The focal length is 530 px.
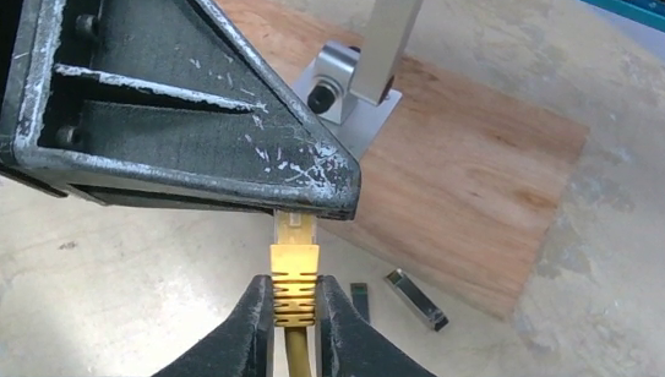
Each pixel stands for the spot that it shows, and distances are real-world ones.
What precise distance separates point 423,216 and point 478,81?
0.572 ft

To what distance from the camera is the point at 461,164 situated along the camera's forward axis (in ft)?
1.609

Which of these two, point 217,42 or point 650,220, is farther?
point 650,220

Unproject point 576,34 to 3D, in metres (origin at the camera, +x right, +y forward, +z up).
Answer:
(0.267, 0.614, 0.168)

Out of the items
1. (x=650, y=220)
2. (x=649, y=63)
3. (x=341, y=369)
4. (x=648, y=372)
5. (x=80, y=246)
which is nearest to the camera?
(x=341, y=369)

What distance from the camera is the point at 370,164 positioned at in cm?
48.6

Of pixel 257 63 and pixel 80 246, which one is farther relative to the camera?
pixel 80 246

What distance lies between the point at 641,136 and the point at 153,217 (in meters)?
0.467

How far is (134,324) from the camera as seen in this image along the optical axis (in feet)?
1.314

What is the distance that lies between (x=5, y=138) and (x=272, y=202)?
0.065m

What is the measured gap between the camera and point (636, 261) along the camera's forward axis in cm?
45.5

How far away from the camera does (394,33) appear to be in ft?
1.346

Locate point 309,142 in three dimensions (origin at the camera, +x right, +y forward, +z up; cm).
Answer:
(-0.6, 13.9, 1.2)

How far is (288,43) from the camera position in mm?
576

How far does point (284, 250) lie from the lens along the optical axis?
14.4cm

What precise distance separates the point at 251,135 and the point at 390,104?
401 mm

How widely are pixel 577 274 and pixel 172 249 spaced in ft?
1.110

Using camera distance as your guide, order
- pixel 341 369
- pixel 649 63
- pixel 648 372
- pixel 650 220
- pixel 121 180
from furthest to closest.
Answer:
1. pixel 649 63
2. pixel 650 220
3. pixel 648 372
4. pixel 121 180
5. pixel 341 369

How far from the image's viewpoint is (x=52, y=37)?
0.408ft

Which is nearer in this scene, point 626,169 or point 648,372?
point 648,372

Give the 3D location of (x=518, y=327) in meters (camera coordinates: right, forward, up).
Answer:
(0.145, 0.416, -0.109)

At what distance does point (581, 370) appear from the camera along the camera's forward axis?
0.398 metres

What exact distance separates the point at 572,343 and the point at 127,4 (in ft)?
1.302
